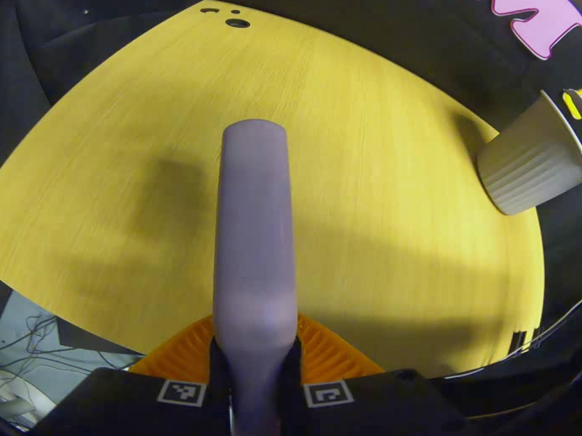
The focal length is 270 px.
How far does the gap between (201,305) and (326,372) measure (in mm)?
155

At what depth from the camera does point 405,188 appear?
358 mm

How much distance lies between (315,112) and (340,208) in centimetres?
16.9

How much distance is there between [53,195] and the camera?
7.49 inches

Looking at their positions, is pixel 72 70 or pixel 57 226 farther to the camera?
pixel 72 70

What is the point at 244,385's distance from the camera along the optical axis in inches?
3.78

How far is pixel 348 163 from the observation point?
0.340 metres

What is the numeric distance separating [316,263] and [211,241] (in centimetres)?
10.7

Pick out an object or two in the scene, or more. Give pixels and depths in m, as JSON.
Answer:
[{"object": "small broom", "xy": [255, 224], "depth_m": 0.121}]

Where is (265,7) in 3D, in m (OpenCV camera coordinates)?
(-0.037, -0.584, 0.466)

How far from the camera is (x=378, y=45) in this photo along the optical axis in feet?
1.649

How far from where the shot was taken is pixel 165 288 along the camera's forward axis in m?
0.208

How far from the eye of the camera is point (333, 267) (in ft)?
0.905

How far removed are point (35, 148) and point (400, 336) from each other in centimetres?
49.0

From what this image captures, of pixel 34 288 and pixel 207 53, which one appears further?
pixel 207 53

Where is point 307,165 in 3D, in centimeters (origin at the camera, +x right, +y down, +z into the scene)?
(2.1, -7.1, 31.7)

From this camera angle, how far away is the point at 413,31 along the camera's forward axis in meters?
0.420

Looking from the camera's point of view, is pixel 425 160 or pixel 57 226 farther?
pixel 425 160
